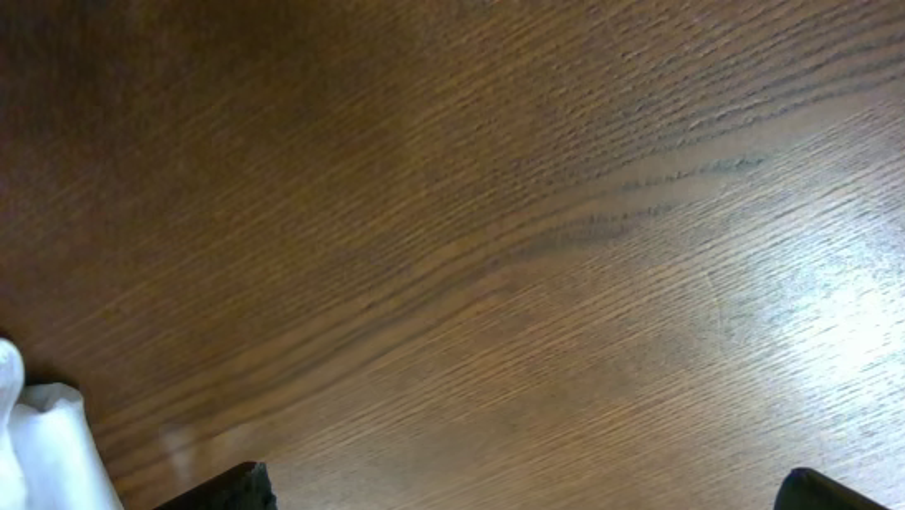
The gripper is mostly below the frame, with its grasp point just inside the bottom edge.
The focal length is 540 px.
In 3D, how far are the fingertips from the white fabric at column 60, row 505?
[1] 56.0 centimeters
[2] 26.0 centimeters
[2] 26.0 centimeters
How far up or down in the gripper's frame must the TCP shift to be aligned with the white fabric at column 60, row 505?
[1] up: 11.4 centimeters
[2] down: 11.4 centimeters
[2] down: 11.4 centimeters
